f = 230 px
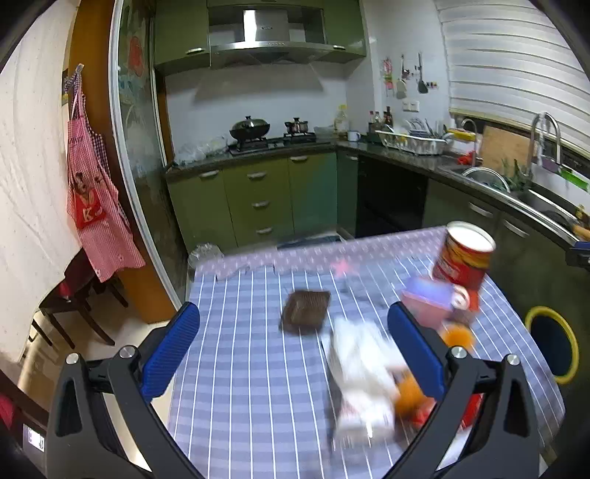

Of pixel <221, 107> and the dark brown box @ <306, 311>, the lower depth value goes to the dark brown box @ <306, 311>.
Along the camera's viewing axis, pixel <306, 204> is 1782mm out.
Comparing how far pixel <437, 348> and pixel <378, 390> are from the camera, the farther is pixel <378, 390>.
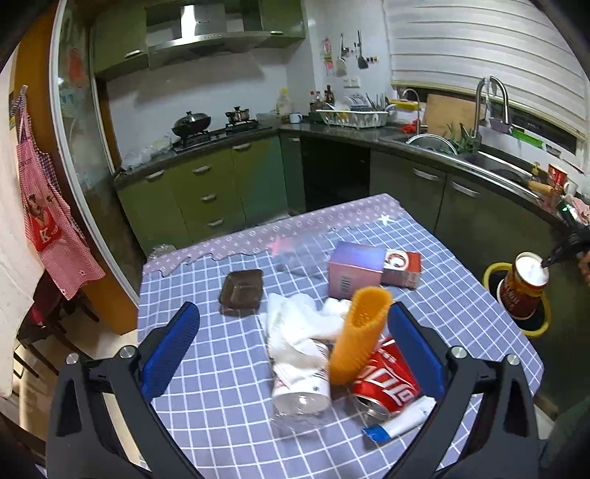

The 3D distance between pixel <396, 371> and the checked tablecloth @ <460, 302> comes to 210mm.
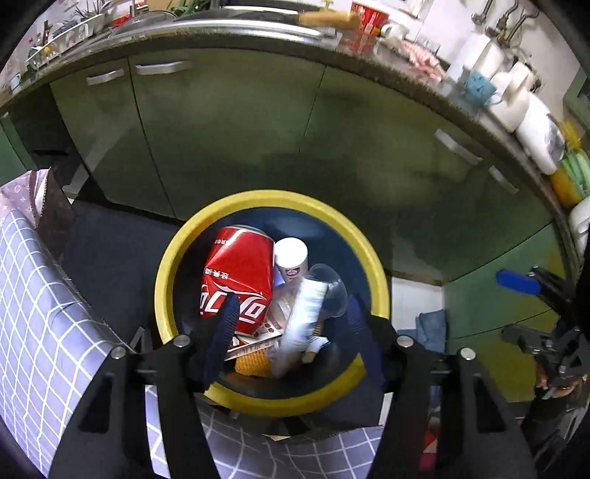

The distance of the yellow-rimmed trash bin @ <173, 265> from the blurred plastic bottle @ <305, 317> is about 137mm.
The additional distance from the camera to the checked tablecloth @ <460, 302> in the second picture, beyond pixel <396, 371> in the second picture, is 108mm.
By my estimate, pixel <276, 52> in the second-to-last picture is 1702mm from the camera.
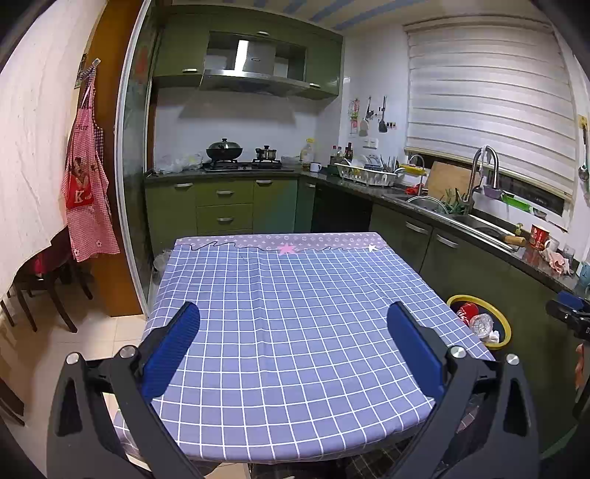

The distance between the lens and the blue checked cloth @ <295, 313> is 395mm.
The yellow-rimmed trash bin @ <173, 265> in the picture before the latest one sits 197mm from the camera.
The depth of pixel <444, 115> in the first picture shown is 1140mm.
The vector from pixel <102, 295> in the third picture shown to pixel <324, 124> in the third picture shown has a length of 1031mm.
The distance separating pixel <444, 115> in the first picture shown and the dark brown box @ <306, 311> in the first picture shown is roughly 1652mm.
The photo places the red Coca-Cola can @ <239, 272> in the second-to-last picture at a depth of 220mm.
